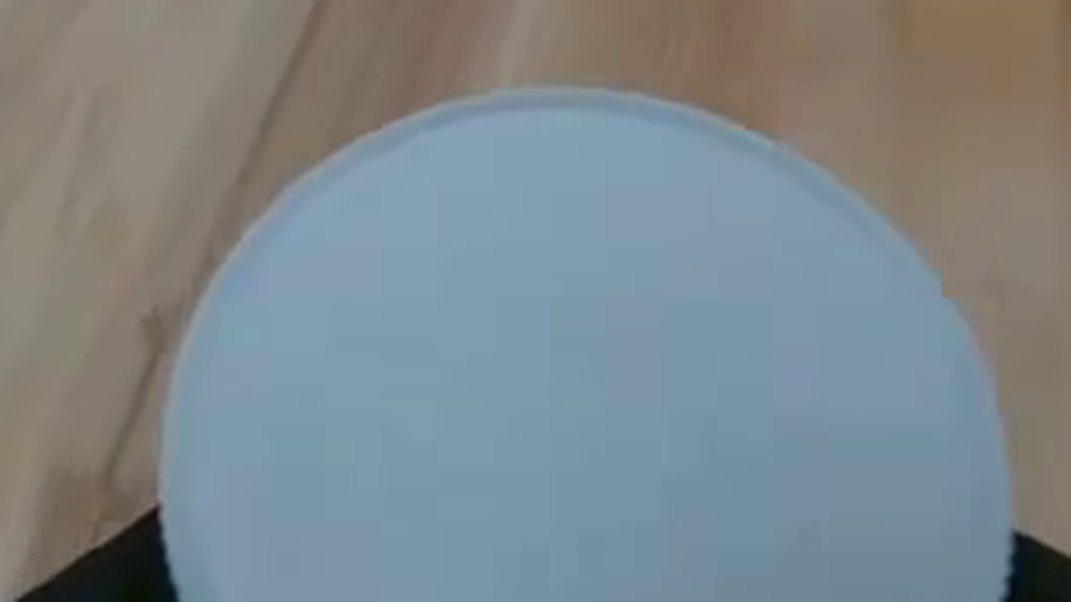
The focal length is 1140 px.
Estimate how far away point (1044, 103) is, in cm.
17.9
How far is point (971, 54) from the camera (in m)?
0.185
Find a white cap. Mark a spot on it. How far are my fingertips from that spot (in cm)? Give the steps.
Where the fingertips would meet: pixel (552, 465), depth ≈ 11.0 cm
White cap: pixel (589, 516), depth ≈ 6.0 cm
Ahead = object depth - fingertip depth = 6.0 - 11.0 = -5.0 cm
Right of the fingertips ≈ -0.3 cm
Down from the fingertips ≈ -0.6 cm
Straight-line distance = √(ahead² + right² + down²) = √((-5.0)² + (-0.3)² + (-0.6)²) = 5.0 cm
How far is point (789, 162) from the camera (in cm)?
7.1
